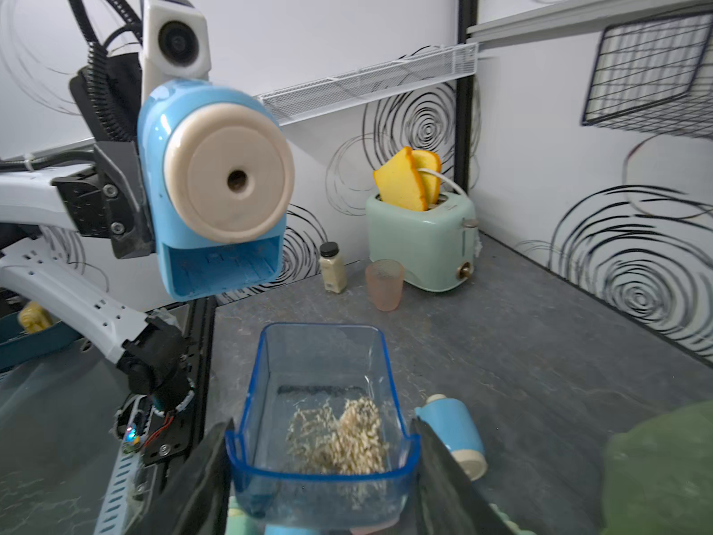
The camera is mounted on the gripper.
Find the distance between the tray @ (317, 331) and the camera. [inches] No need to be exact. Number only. 5
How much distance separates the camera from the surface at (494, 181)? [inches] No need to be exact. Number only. 30
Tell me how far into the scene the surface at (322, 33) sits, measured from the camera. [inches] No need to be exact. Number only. 24
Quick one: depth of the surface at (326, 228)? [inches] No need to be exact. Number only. 31
